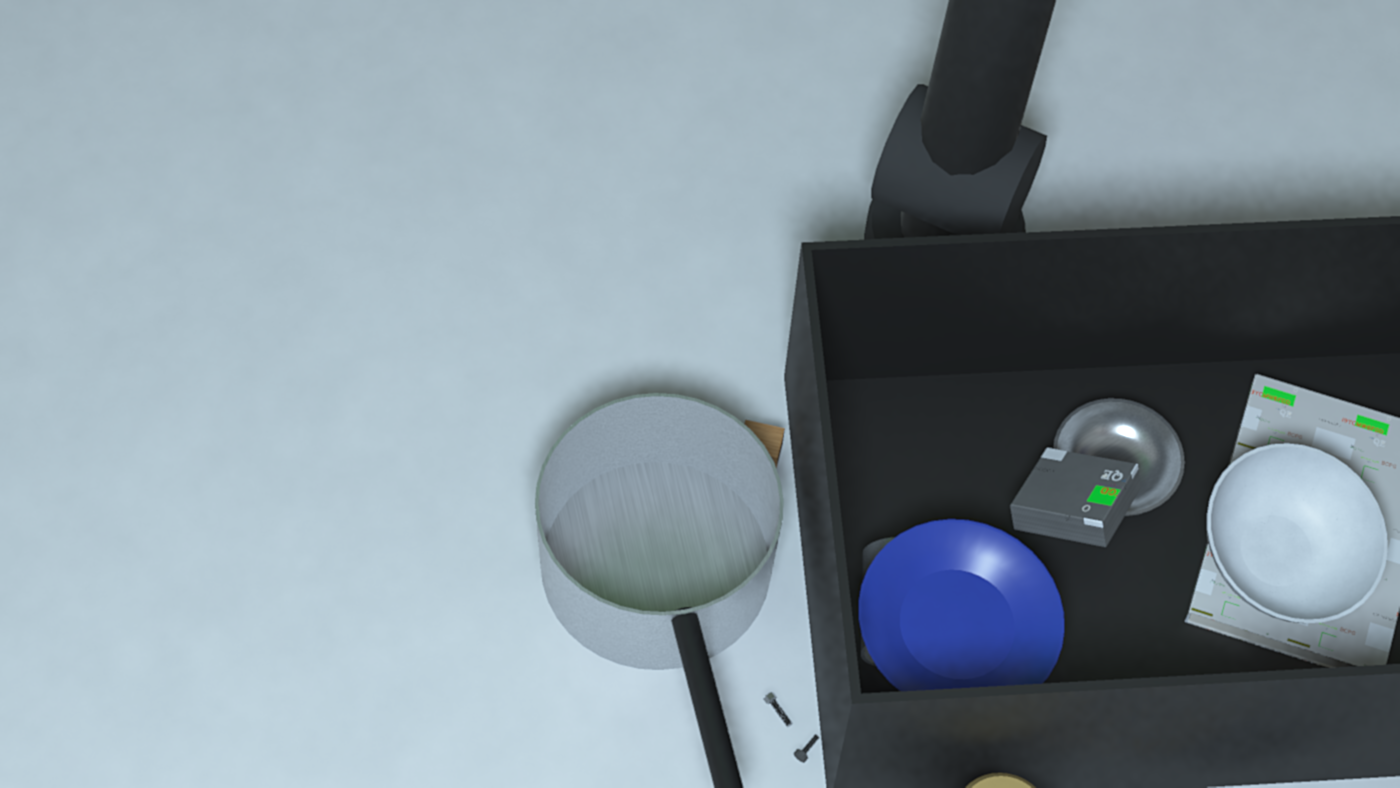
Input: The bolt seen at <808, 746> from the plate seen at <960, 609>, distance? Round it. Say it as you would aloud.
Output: Seventeen centimetres.
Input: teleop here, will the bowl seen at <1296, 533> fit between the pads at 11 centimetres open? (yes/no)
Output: No.
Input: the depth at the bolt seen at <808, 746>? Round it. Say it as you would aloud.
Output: Two hundred twenty-two centimetres.
